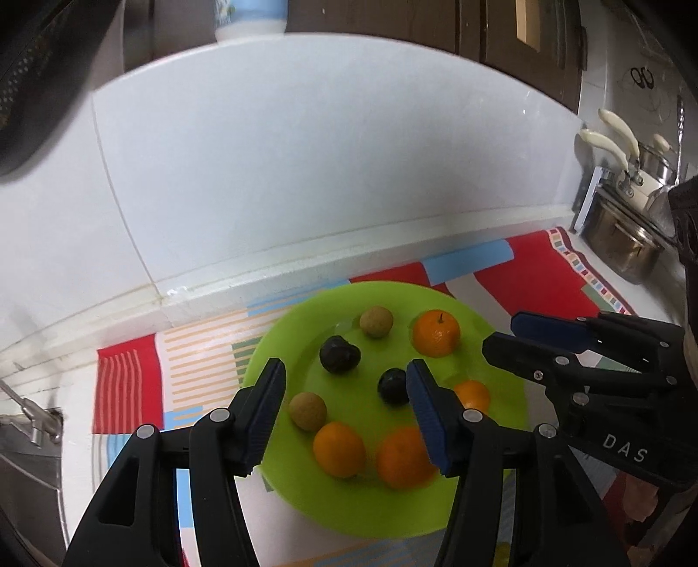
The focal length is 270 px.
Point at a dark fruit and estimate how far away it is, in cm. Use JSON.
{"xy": [340, 357], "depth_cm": 19.4}
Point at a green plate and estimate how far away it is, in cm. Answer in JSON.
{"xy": [360, 507], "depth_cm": 12.6}
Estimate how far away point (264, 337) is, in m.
0.212
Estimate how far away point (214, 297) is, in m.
0.226
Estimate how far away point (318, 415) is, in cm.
16.4
